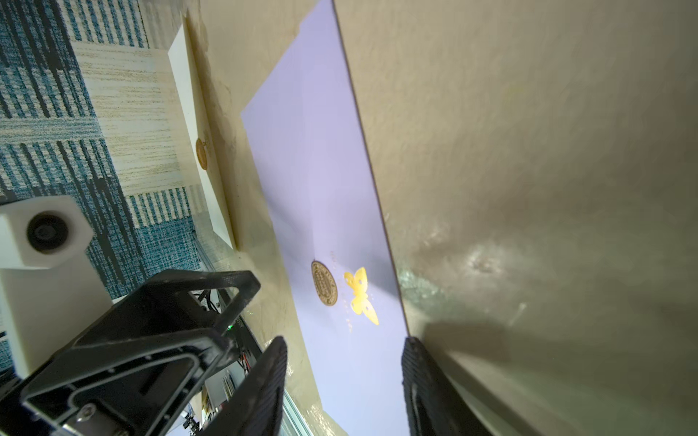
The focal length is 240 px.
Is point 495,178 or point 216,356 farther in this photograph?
point 216,356

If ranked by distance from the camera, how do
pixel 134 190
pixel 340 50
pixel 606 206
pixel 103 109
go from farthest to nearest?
1. pixel 134 190
2. pixel 103 109
3. pixel 340 50
4. pixel 606 206

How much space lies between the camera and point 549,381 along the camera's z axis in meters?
0.06

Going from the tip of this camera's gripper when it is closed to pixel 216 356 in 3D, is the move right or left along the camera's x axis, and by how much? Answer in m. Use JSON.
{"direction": "left", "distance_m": 0.067}

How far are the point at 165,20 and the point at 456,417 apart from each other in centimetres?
41.5

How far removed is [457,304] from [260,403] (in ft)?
0.21

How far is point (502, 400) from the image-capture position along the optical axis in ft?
0.25

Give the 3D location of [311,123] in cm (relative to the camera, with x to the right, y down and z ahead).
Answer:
(-1.6, -4.0, 11.5)

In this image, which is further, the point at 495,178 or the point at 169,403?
the point at 169,403

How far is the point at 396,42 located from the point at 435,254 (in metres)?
0.06

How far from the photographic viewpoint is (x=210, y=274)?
16.9 cm

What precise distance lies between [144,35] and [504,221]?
0.65 m

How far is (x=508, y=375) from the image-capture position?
0.238ft

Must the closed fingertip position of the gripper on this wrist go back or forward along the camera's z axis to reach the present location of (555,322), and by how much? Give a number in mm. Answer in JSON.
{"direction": "back", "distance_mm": 35}

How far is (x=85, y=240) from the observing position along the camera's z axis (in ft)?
0.46

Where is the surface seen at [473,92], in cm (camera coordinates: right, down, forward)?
(3.2, -2.9, 6.1)

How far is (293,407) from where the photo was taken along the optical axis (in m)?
0.27

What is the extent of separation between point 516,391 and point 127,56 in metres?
0.66

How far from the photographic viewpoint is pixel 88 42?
412 mm

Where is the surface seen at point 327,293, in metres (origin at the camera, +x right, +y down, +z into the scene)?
(-0.010, 0.043, 0.146)

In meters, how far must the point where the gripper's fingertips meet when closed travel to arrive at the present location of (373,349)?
0.03

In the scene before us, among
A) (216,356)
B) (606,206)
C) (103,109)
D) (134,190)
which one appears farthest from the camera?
(134,190)

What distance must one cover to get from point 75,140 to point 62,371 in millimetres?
522

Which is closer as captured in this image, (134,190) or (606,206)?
(606,206)

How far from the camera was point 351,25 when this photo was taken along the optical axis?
84 mm

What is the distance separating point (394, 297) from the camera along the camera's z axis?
0.335 feet

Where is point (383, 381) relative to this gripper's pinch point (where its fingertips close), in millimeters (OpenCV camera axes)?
(19, 27, 28)
